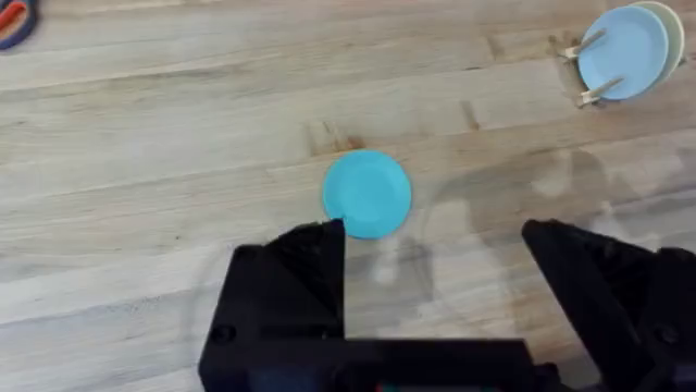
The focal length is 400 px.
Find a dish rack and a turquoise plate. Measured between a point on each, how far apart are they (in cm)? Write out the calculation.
Dish rack: pixel (591, 97), depth ≈ 55.6 cm
Turquoise plate: pixel (369, 194), depth ≈ 51.2 cm
Gap across the image ≈ 34.2 cm
Depth gap = 55.6 − 51.2 = 4.4 cm
Distance = √(gap across the image² + depth gap²) = √(34.2² + 4.4²) = 34.5 cm
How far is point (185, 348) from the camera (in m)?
0.466
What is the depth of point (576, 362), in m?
0.519
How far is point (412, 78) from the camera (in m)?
0.547
